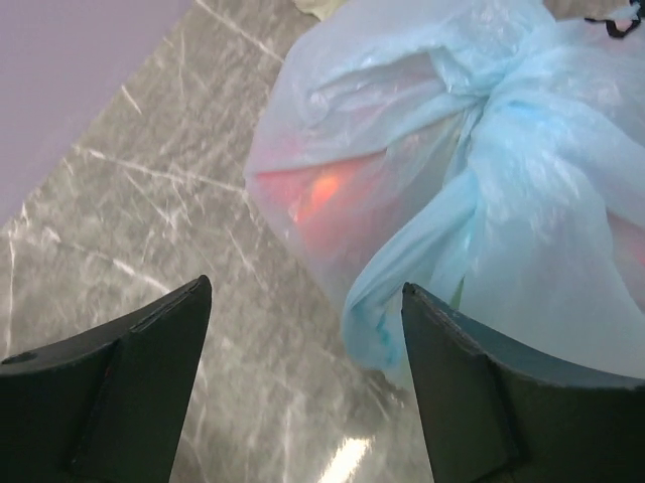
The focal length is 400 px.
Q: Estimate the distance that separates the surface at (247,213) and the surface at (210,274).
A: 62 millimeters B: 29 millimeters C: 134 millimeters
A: A
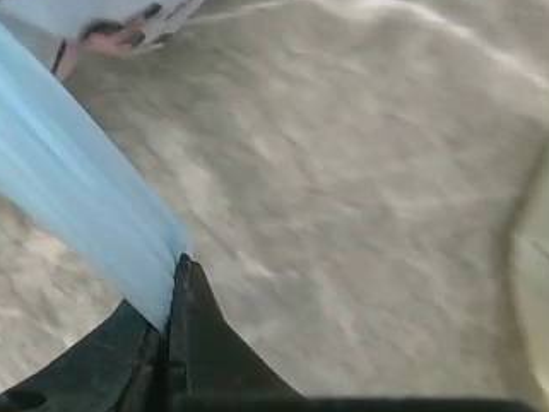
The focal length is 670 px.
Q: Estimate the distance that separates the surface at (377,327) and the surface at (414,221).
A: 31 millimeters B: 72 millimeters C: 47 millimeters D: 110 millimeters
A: C
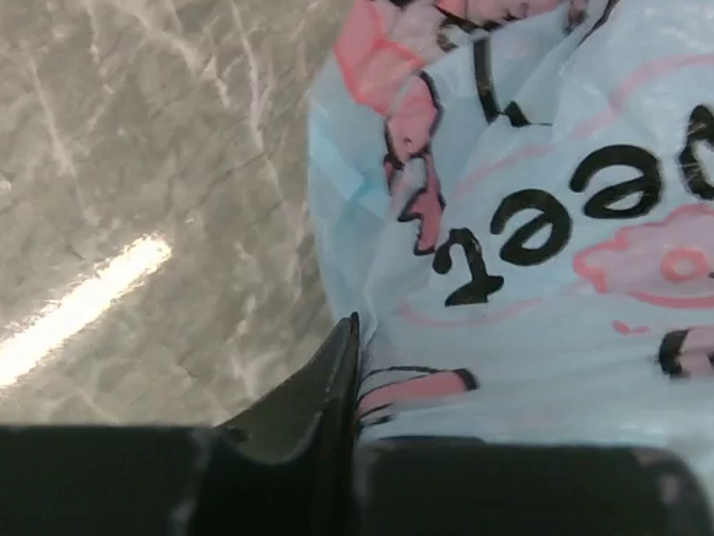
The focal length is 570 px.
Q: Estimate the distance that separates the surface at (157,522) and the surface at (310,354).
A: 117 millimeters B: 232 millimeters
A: B
